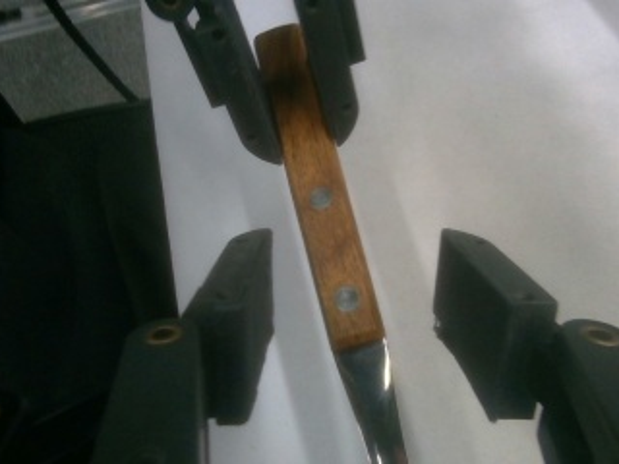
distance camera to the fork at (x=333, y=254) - 10 cm
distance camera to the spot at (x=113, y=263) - 21 cm
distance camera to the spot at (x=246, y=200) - 17 cm
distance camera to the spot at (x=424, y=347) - 14 cm
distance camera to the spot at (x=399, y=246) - 16 cm
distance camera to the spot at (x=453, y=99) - 18 cm
